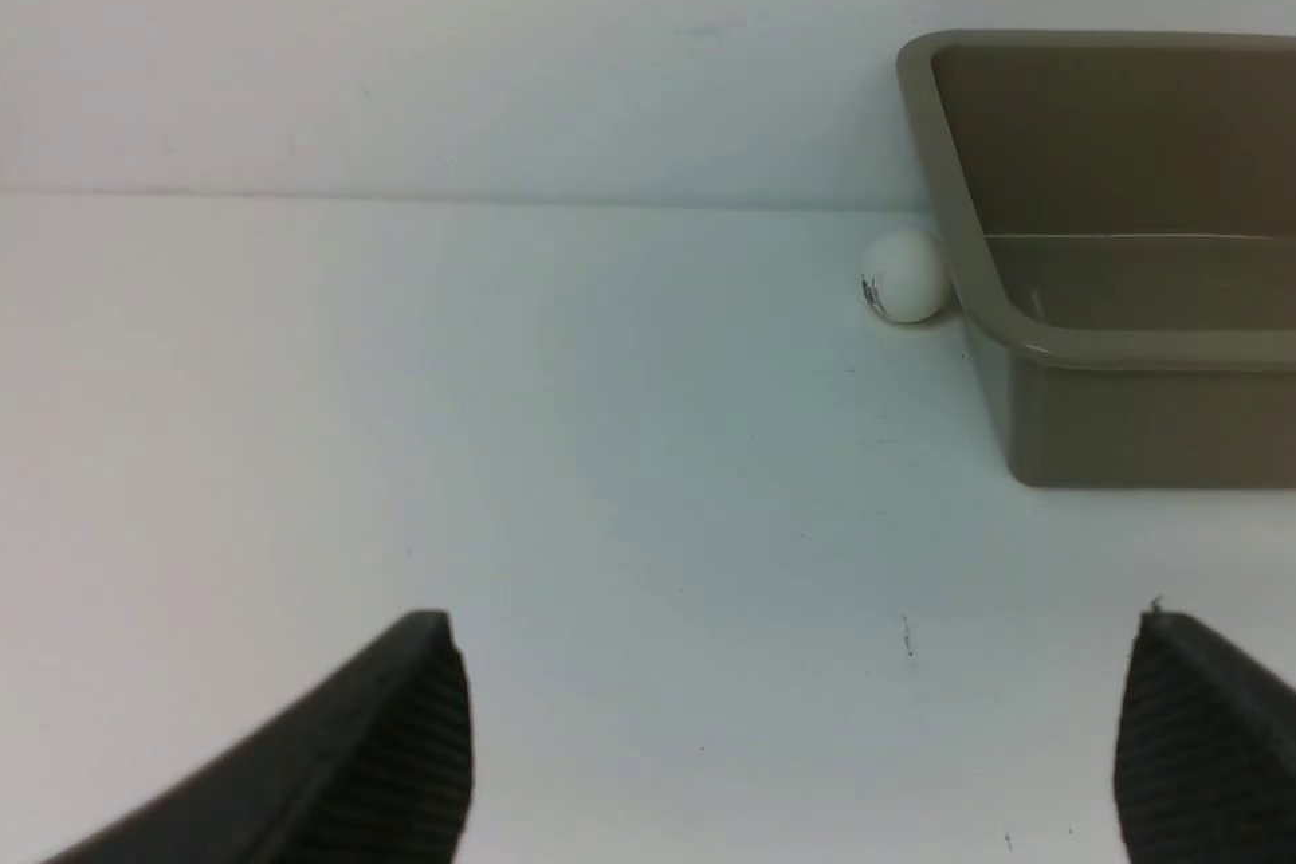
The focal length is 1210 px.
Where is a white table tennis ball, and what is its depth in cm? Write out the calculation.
Location: (903, 258)
Opposite edges: (906, 228), (906, 322)
Span in the image = 322 - 228 = 94 px
Physical span ≈ 4.0 cm
Distance from the camera = focal length × physical span / span in the image = 1210 × 4.0 / 94 = 51.5 cm
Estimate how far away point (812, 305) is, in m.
0.536
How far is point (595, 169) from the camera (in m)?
0.576
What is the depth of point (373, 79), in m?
0.540
